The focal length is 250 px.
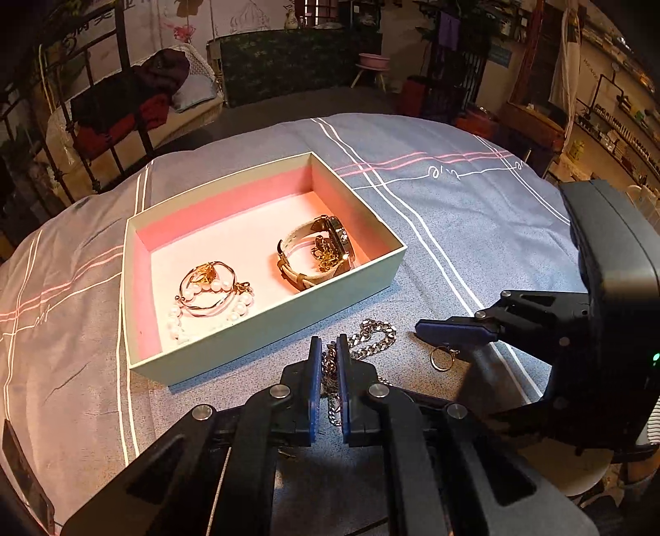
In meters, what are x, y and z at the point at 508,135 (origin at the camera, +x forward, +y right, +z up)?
(1.428, 1.451, 1.159)

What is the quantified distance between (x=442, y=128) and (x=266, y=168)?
15.73 inches

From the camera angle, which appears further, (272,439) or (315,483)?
(315,483)

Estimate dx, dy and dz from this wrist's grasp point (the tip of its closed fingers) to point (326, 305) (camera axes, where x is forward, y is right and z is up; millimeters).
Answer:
(41, -2, 16)

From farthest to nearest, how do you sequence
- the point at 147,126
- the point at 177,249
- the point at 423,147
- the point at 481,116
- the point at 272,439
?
1. the point at 481,116
2. the point at 147,126
3. the point at 423,147
4. the point at 177,249
5. the point at 272,439

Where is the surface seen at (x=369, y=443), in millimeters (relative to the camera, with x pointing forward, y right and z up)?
(66, 12, -51)

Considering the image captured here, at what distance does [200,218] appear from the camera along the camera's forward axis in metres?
0.23

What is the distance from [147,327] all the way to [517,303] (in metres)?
0.27

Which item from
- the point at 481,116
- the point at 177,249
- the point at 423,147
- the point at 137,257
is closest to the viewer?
the point at 137,257

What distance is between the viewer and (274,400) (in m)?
0.07

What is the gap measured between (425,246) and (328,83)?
109.82 inches

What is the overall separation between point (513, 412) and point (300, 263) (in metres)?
0.19

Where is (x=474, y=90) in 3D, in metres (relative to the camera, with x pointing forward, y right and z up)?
(1.671, 1.428, 1.847)

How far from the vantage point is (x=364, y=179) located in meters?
0.29

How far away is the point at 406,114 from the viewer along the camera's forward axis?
1.71 meters

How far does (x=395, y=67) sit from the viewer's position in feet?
6.90

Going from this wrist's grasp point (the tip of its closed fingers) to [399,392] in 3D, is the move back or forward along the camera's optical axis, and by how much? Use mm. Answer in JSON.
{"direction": "back", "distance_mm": 53}

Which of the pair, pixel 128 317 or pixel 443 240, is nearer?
pixel 128 317

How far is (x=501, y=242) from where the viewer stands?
0.24 metres

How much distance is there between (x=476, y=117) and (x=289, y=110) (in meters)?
1.62

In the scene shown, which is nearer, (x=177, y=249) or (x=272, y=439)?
(x=272, y=439)

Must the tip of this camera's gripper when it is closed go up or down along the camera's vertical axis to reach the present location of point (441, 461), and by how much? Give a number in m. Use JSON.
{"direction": "down", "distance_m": 0.022}

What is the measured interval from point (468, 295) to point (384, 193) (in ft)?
0.49

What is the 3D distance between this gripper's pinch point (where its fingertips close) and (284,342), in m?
0.06

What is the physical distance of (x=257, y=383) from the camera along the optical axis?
15.5 cm

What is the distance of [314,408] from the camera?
0.247ft

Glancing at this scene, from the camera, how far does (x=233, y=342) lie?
5.74 inches
